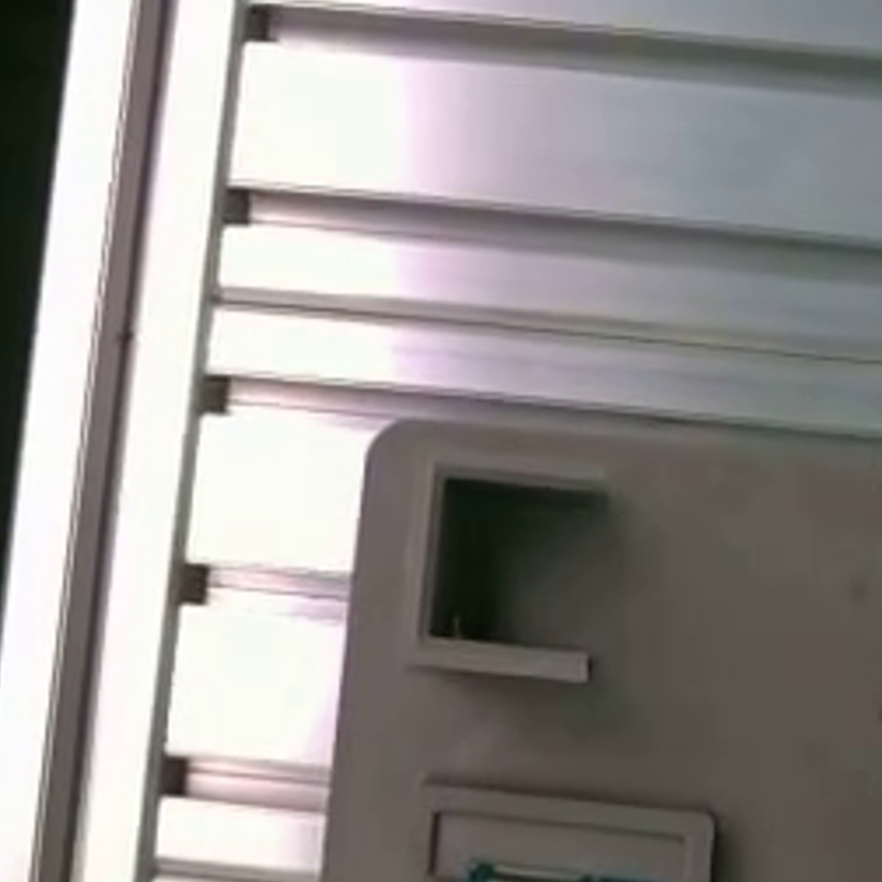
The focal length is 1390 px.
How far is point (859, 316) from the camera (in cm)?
28.7
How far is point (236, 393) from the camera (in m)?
0.294
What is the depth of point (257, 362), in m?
0.290
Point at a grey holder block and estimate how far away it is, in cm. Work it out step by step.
Location: (554, 834)
Edges: (431, 831), (710, 859)
Size in the image = sqrt((710 - 431)**2 + (859 - 831)**2) = 280 px
True size ~ 5.4 cm
Distance from the camera = focal length * true size / size in the image = 1390 * 5.4 / 280 = 26.8 cm
